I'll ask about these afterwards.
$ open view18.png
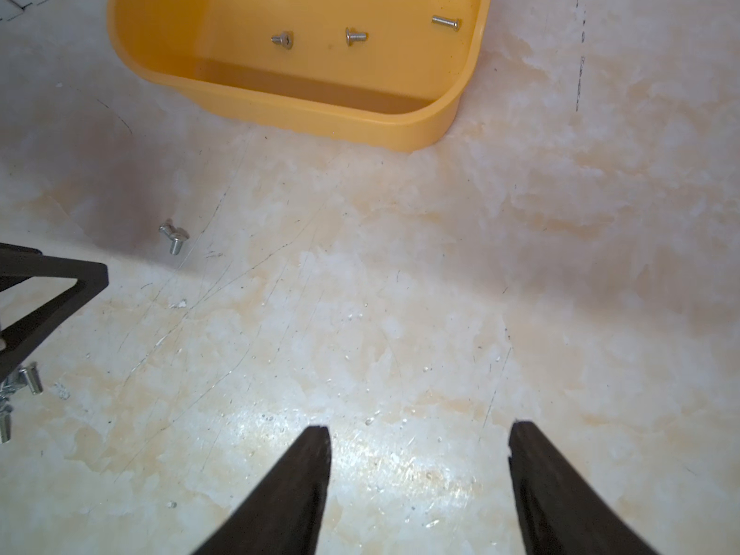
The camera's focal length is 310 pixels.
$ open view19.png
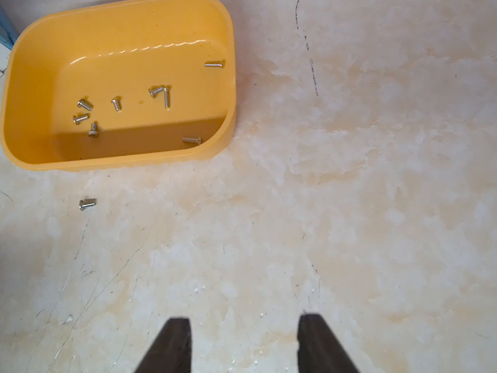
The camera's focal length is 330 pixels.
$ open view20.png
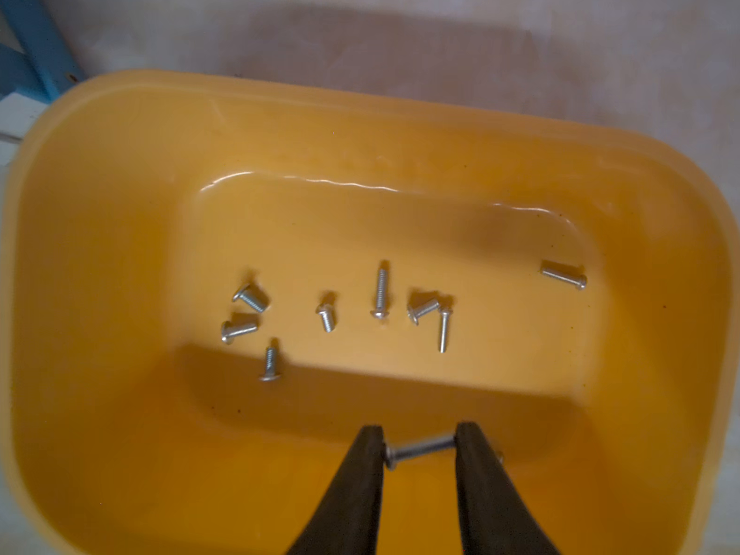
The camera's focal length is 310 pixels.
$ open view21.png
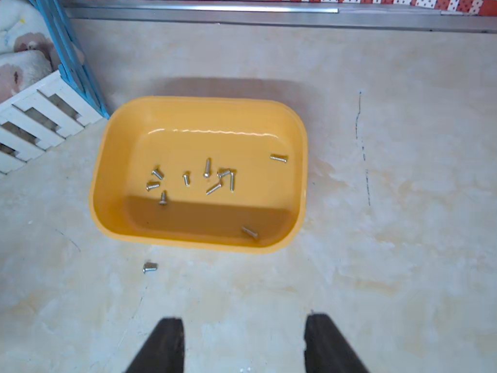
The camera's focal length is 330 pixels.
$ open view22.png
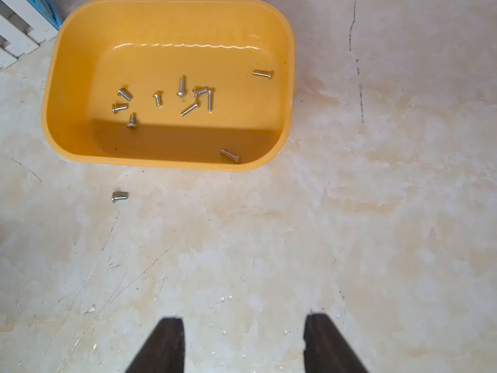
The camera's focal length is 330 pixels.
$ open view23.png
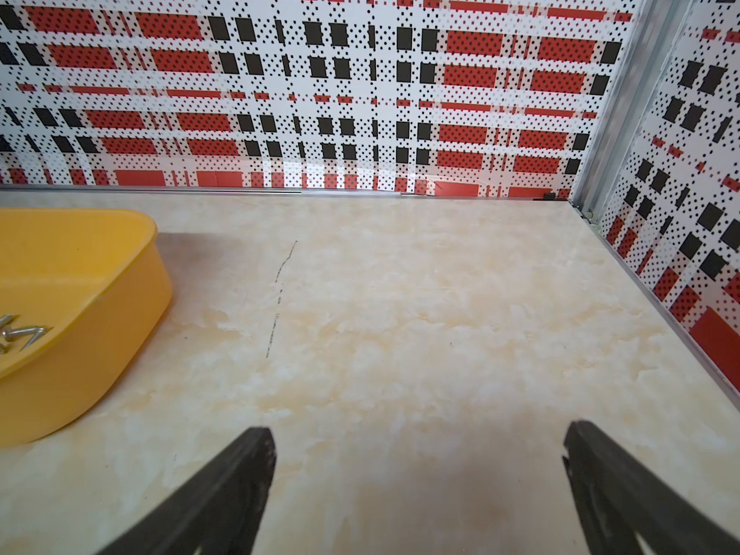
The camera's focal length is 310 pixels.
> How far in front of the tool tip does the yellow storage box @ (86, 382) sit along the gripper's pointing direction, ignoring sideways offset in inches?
3.0 inches
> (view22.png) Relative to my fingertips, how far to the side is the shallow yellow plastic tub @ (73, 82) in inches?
left: 7.3 inches
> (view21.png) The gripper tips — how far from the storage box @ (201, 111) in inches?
13.3 inches
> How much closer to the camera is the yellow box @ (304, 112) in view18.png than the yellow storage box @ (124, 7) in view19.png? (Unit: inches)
6.0 inches
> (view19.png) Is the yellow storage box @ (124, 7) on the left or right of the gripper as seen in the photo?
left
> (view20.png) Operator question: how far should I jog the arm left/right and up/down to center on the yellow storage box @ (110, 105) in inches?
left: 4.0 inches, up: 3.4 inches
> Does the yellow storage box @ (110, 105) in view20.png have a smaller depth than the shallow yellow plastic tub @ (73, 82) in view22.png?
yes
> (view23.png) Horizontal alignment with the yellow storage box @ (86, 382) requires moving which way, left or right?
left
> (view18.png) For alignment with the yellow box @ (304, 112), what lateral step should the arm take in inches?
left: 2.8 inches
